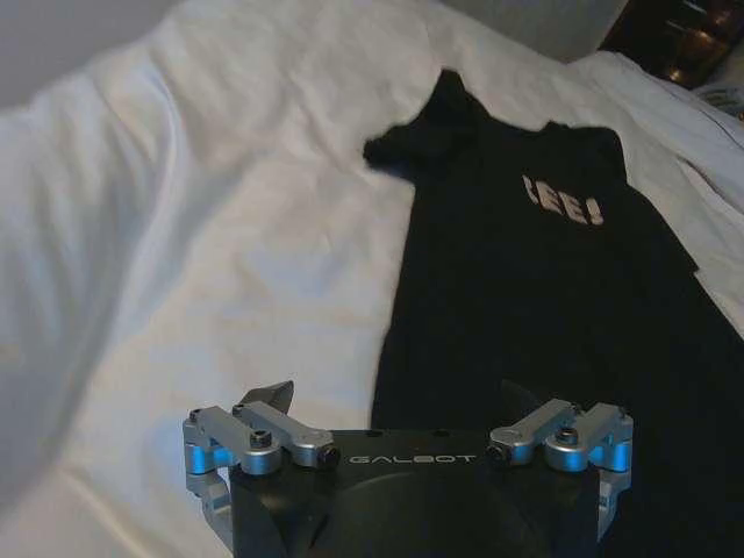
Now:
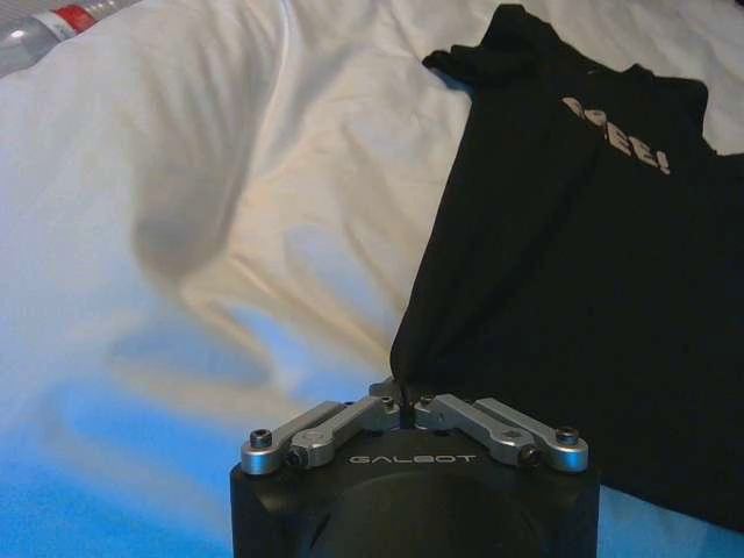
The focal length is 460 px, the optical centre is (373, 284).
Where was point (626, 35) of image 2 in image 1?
[550, 108]
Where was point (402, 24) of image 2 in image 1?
[316, 120]
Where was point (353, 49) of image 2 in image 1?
[256, 156]
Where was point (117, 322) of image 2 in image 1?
out of view
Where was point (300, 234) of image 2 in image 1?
[166, 429]
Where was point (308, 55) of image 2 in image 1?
[198, 170]
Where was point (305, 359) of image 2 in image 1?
out of view
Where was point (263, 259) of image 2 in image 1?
[109, 478]
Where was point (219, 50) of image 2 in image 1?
[70, 182]
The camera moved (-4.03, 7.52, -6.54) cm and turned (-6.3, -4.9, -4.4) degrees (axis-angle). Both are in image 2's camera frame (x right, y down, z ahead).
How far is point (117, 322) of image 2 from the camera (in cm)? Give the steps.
Same point in image 1: out of view, so can't triangulate
Estimated depth ≈ 21.0 cm
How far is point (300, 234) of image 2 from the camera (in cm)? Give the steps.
Same point in image 1: (166, 429)
Lens distortion: small
With the camera's turn undone = (166, 429) rotated by (6.3, 4.9, 4.4) degrees = (208, 357)
Disparity in y = 357 - 234 = 123 px
Pixels from centre = 357 - 284 = 73 px
Depth = (focal length × move down - pixels from centre × move ahead) / disparity = (460 × 7.52 - 73 × (-6.54)) / 123 = (3459.2 - (-477.42)) / 123 = 3936.62 / 123 = 32.0 cm
